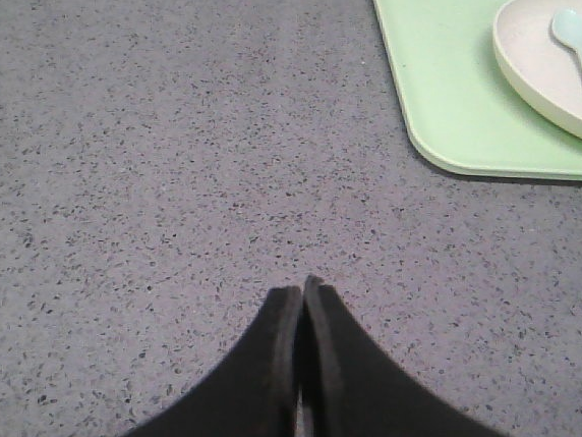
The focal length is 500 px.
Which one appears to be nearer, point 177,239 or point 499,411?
point 499,411

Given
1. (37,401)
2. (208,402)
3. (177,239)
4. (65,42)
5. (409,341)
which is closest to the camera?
(208,402)

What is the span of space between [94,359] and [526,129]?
305 millimetres

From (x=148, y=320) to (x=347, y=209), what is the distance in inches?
4.83

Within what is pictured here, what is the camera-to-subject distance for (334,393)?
2.88 inches

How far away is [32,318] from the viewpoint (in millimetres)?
226

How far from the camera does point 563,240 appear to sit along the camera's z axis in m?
0.289

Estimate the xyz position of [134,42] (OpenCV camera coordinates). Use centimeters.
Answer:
(-11.2, -12.7, 36.0)

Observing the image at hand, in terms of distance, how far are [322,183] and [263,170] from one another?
0.036 m

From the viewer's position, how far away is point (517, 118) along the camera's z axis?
0.352m

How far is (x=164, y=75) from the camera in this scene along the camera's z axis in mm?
340

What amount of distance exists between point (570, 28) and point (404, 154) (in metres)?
0.226

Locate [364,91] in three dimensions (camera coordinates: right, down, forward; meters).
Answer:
(0.053, -0.092, 0.356)

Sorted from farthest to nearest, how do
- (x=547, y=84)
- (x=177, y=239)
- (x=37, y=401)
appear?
(x=547, y=84) → (x=177, y=239) → (x=37, y=401)

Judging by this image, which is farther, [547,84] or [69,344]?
[547,84]

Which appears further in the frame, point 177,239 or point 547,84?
point 547,84

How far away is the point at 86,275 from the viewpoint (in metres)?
0.242

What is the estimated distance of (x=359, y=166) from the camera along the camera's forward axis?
0.307 m

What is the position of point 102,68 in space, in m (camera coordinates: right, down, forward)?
(-0.127, -0.101, 0.337)

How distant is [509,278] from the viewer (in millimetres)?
269

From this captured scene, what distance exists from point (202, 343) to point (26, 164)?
147 mm

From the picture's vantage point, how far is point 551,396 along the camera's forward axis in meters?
0.231

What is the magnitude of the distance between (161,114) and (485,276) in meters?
0.216
